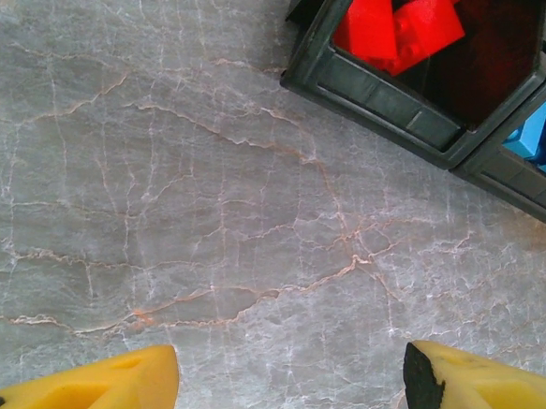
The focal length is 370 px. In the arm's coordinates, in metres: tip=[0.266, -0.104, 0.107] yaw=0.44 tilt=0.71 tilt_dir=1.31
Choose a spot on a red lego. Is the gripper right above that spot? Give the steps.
Red lego: pixel (365, 33)
Spot straight below the gripper: (194, 310)
Error right in the image ≈ 0.081 m
Error up in the image ≈ 0.144 m
Image right, in the arm's axes = (cos(yaw), sin(yaw)) = (cos(0.44), sin(0.44)) = (0.905, 0.426)
Image up, in the arm's axes = (-sin(yaw), cos(yaw)) = (-0.426, 0.905)
Move = error right × image right + error up × image up = 0.081 × (0.905, 0.426) + 0.144 × (-0.426, 0.905) = (0.012, 0.165) m
New position = tip + move = (0.266, -0.104) + (0.012, 0.165) = (0.278, 0.061) m
Distance to move = √(0.012² + 0.165²) = 0.165 m
Lined up (within 0.02 m)? 0.165 ≥ 0.02, so no
